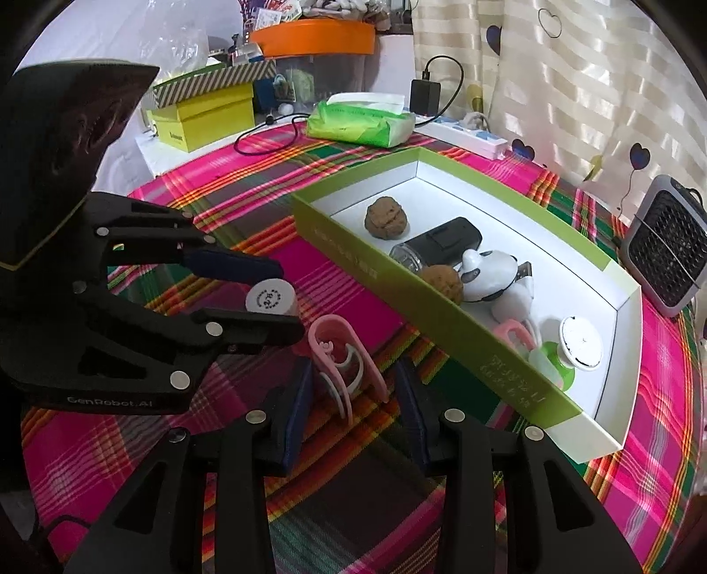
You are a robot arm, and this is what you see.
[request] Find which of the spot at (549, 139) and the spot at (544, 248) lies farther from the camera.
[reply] the spot at (549, 139)
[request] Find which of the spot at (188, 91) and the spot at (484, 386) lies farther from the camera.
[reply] the spot at (188, 91)
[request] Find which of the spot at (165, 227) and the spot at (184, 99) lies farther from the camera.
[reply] the spot at (184, 99)
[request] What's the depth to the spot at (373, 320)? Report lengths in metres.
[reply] 0.148 m
